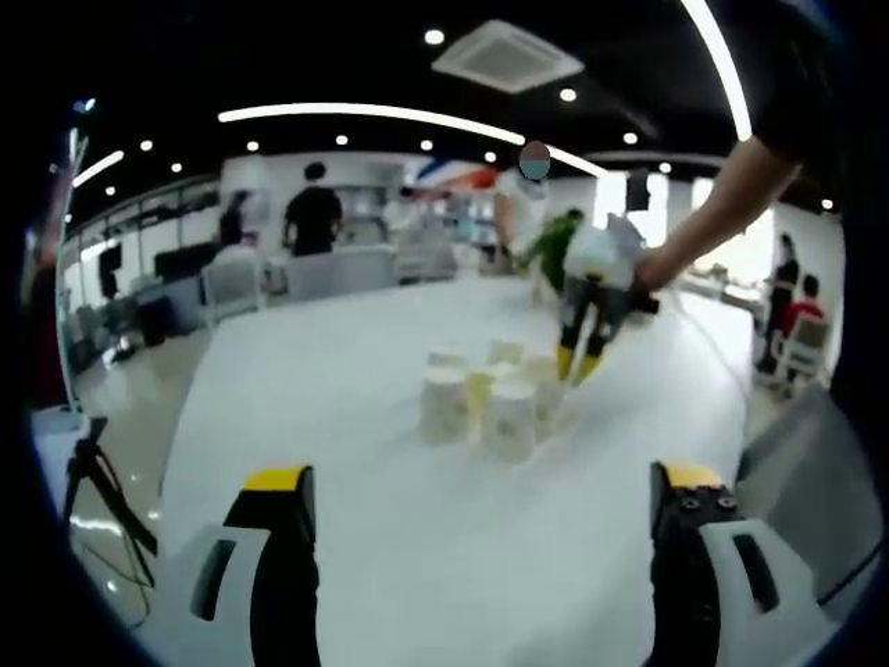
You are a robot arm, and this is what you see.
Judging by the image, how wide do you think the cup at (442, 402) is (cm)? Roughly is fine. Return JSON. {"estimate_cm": 5}
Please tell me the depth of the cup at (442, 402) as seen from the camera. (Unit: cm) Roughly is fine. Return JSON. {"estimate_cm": 34}
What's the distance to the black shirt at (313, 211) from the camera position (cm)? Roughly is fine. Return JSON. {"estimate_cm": 198}
